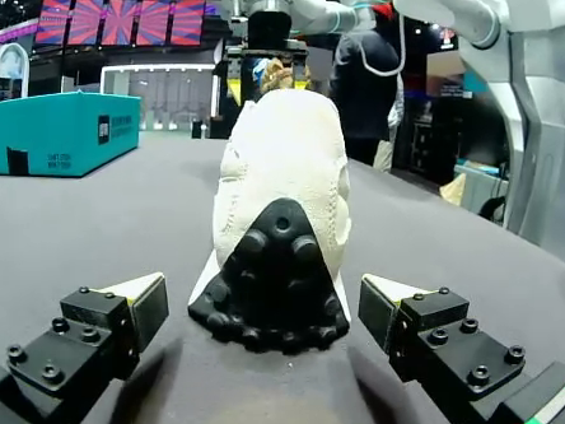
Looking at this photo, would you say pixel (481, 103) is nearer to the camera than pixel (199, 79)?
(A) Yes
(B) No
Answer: A
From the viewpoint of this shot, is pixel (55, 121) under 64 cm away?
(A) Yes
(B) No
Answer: A
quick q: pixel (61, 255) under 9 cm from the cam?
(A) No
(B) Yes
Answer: A
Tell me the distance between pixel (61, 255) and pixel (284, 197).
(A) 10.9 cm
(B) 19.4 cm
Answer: B
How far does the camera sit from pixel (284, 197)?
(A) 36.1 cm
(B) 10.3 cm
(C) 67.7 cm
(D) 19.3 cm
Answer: B
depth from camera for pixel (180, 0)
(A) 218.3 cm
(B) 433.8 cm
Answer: B
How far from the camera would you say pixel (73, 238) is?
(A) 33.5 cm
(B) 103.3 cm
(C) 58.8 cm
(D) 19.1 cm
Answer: D
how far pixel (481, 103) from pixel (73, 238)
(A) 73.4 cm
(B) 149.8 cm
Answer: B
